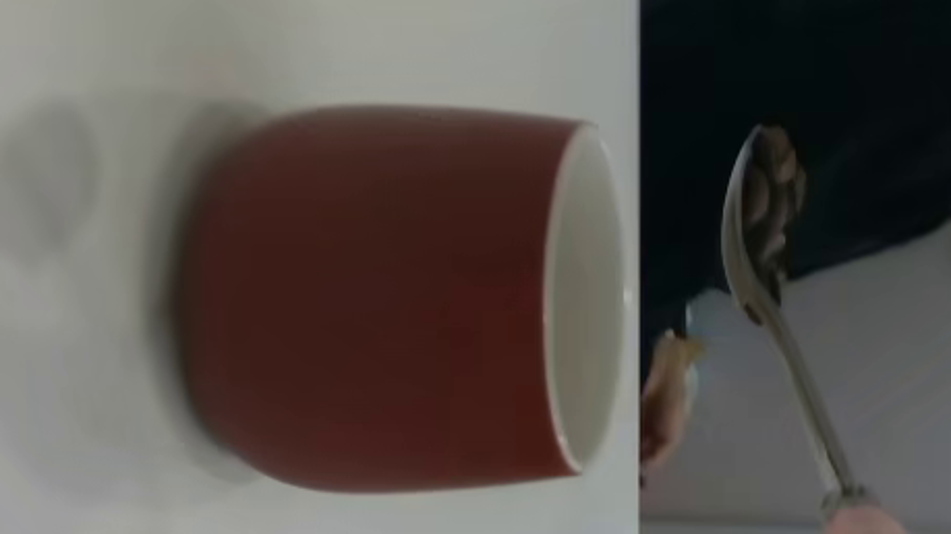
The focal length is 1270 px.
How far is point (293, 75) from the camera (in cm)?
34.5
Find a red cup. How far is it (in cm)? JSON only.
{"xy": [390, 294], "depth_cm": 26.3}
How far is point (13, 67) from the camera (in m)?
0.239
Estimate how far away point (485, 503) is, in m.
0.520
